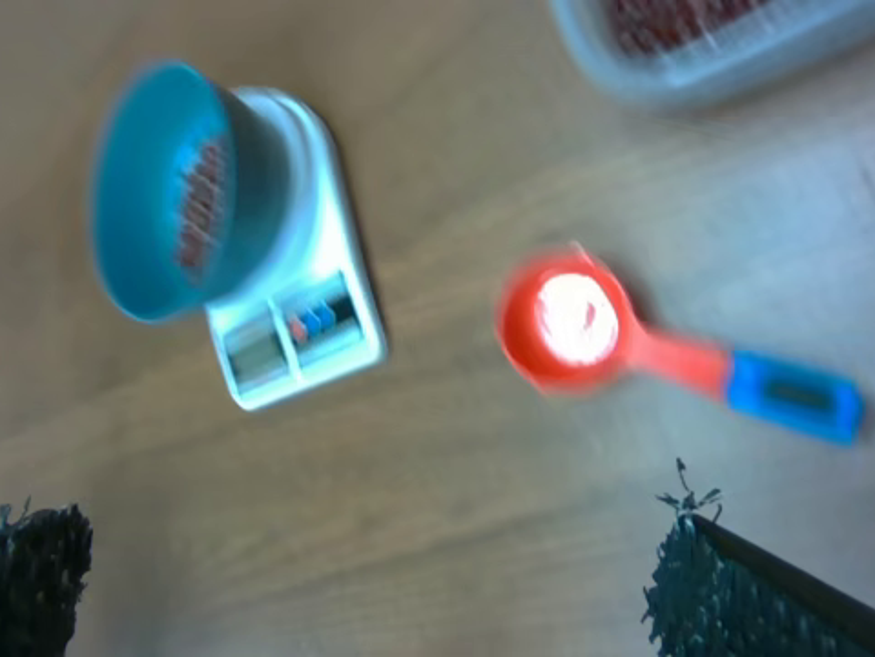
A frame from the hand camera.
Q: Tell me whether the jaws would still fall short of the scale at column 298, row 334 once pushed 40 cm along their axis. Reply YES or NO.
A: NO
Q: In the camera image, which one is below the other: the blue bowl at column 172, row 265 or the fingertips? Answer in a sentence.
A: In the camera image, the fingertips are below the blue bowl at column 172, row 265.
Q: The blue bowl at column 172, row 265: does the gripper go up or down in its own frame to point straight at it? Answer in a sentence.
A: Shift down.
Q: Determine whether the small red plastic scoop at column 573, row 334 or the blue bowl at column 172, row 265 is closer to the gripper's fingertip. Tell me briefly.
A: The nearer one: the small red plastic scoop.
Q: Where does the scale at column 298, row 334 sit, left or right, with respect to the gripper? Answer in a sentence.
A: That's left.
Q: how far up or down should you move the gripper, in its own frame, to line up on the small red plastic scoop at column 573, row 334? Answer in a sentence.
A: Go 5.4 cm down.
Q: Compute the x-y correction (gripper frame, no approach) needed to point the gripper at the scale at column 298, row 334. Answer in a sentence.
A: Go 5.9 cm left and 10.8 cm down.
